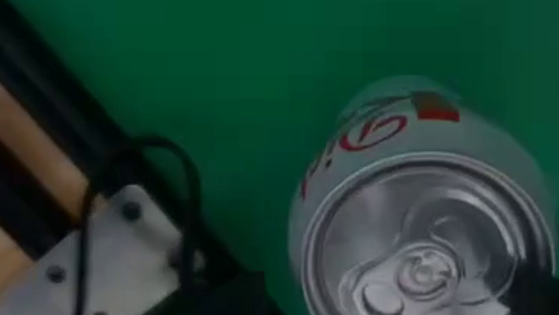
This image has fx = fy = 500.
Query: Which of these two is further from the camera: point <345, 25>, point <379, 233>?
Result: point <345, 25>
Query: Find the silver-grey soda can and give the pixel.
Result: <422, 265>
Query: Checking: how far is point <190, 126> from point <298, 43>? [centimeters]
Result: approx. 6.3 cm
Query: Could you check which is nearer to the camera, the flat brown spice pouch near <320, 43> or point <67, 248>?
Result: no flat brown spice pouch in this image
